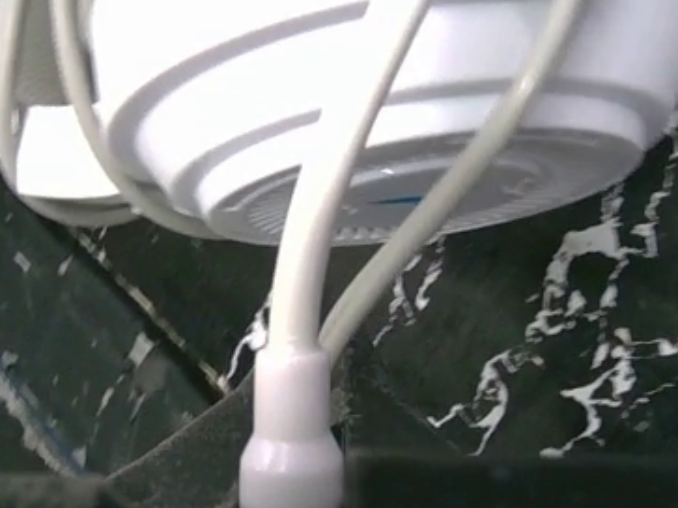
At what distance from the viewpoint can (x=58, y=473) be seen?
317mm

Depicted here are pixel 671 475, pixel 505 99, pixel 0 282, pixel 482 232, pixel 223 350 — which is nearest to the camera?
pixel 671 475

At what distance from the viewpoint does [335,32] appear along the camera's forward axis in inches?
4.18

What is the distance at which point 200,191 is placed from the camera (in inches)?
5.07

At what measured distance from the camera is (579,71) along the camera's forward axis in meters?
0.113

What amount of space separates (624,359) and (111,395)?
19.0 centimetres

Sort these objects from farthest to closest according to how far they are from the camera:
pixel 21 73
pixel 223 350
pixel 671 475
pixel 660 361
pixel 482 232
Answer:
pixel 223 350 > pixel 482 232 > pixel 660 361 > pixel 21 73 > pixel 671 475

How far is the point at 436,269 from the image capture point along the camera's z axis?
226 millimetres

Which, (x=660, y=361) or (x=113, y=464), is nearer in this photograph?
(x=660, y=361)

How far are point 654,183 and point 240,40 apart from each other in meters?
0.123

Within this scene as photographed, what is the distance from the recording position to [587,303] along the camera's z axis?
0.201m

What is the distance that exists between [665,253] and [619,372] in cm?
3.1

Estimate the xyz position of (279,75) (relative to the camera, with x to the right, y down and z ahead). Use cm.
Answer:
(-0.8, -2.4, 11.0)

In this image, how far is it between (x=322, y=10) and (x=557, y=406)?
0.136 m

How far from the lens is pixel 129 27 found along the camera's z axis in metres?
0.118

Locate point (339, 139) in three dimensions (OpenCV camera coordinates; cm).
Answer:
(0.0, -1.3, 9.0)

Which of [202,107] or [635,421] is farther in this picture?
[635,421]

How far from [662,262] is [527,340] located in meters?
0.040

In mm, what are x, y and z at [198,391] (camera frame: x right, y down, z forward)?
(-48, 47, 280)

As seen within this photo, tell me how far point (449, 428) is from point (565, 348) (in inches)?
1.59

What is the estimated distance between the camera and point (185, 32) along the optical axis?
0.111m

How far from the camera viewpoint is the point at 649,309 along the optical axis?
0.632 feet

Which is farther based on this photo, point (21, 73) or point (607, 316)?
point (607, 316)
